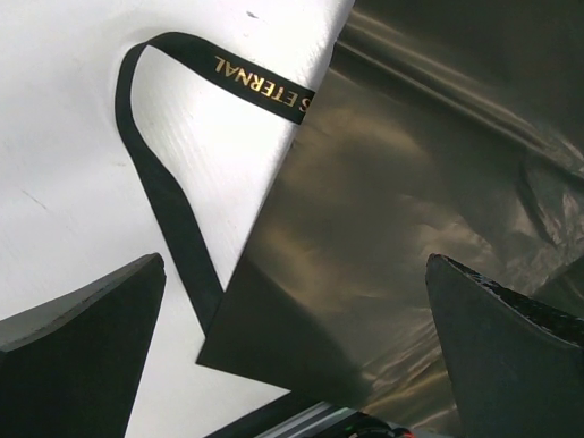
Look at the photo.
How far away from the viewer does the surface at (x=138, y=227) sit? 0.306 m
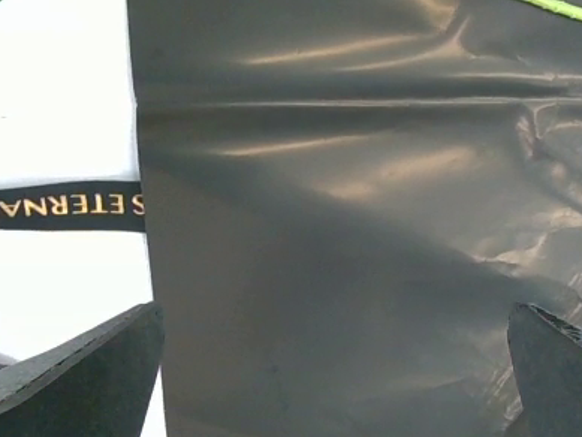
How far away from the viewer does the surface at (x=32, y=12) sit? 0.257 m
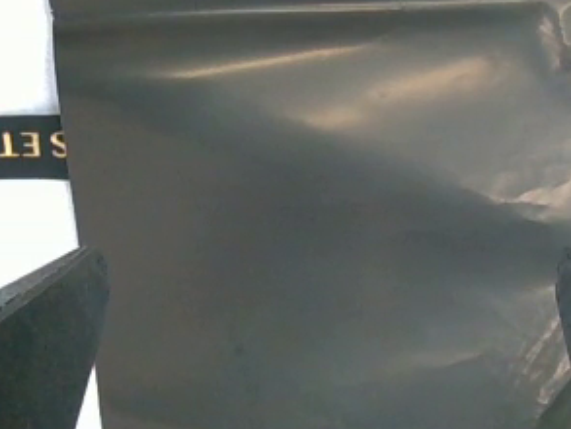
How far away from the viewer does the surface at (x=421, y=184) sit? 0.308 m
